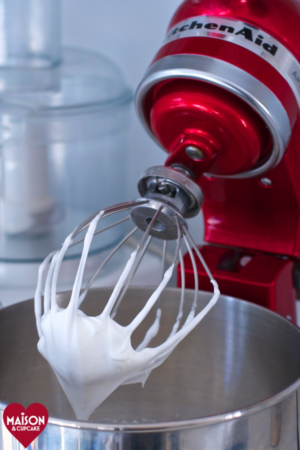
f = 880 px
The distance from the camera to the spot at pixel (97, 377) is 0.61m.
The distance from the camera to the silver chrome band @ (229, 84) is 0.64m.
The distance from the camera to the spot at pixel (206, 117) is 0.66m.
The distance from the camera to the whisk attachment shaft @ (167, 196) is 0.65m.
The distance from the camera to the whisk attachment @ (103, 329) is 0.61m.
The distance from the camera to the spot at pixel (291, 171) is 0.71m.
